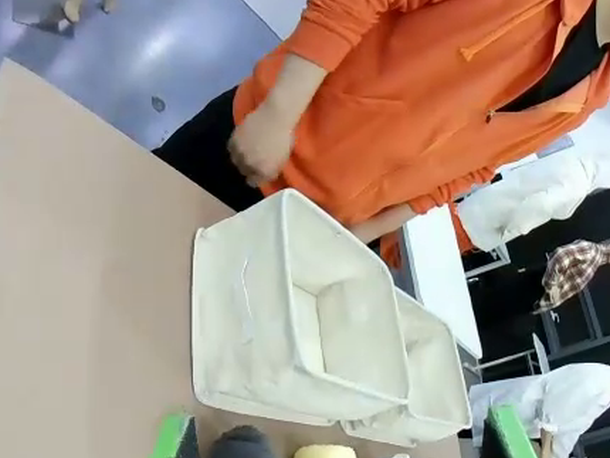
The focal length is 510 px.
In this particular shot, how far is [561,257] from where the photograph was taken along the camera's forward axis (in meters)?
2.915

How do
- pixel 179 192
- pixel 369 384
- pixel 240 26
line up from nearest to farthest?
pixel 179 192
pixel 369 384
pixel 240 26

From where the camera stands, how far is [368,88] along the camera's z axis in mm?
653

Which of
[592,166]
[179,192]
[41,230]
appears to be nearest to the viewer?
[41,230]

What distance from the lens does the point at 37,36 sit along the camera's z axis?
5.233 ft

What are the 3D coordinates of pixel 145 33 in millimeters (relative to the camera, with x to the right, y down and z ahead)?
(-731, -904, 2172)

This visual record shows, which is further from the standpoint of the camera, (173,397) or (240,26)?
(240,26)

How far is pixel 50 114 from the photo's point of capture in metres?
0.491

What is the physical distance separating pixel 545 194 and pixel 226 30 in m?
1.964

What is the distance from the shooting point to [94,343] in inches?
17.29

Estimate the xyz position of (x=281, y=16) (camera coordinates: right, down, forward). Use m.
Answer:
(-0.175, -1.487, 3.389)

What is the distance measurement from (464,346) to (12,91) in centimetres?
145.2

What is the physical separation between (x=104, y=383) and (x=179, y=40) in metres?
2.275

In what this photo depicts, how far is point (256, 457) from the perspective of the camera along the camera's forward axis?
0.463 metres

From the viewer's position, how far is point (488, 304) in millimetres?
3381

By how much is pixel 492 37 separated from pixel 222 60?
2.301 meters

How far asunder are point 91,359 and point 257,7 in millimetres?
3094

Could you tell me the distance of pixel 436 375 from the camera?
37.76 inches

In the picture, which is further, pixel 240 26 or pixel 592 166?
pixel 240 26

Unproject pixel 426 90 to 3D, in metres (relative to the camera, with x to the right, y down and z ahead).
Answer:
(0.155, -0.183, 0.641)

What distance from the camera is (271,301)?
509 millimetres

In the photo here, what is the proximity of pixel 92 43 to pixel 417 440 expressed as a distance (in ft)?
5.979

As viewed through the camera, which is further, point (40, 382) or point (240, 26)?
point (240, 26)
